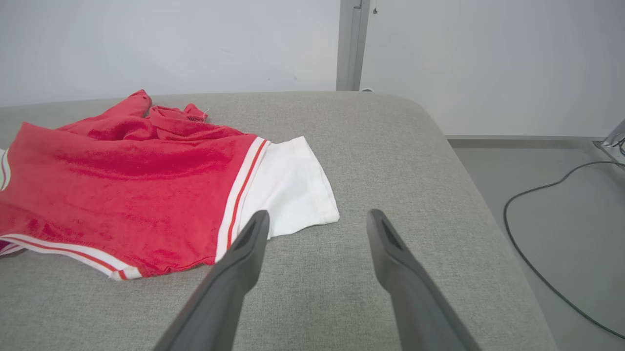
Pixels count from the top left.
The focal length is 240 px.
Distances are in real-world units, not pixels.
Any idea how far the point at (x=302, y=300) is from the point at (x=213, y=74)?
=> 56.3 cm.
Locate a wall with one point.
=> (x=146, y=43)
